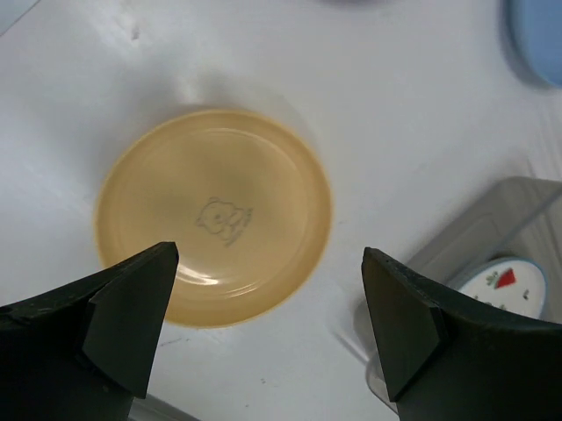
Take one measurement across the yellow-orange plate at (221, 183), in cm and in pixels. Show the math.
True size ≈ 19.6 cm
Edge pixels: (135, 143), (299, 286)
Size in pixels = √((299 - 135)² + (286 - 143)²) = 218 px
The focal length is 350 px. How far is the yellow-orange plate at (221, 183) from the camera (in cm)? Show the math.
Distance = focal length · true size / size in pixels = 350 · 19.6 / 218 = 31.5 cm
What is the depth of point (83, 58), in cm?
23.5
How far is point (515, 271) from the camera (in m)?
0.457
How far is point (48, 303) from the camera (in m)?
0.081
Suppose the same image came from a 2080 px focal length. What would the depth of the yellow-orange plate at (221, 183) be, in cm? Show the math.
Distance = focal length · true size / size in pixels = 2080 · 19.6 / 218 = 187.0 cm
